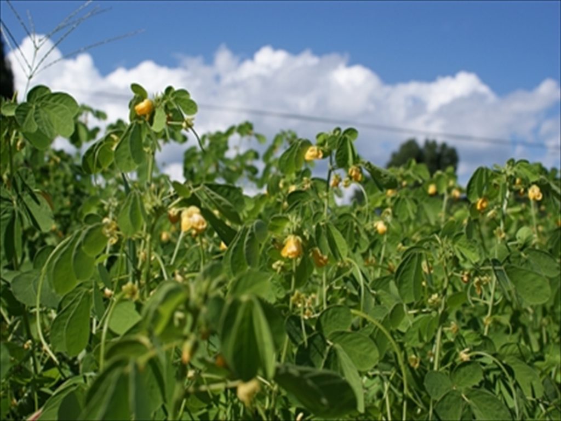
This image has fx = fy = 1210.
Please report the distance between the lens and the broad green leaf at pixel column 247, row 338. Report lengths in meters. 0.784 m
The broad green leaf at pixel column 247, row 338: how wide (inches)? 1.3 in
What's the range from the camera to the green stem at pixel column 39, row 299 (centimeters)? 116.2 cm
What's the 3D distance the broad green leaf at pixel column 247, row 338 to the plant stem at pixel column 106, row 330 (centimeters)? 21.5 cm
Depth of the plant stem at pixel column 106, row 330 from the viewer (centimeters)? 96.4 cm
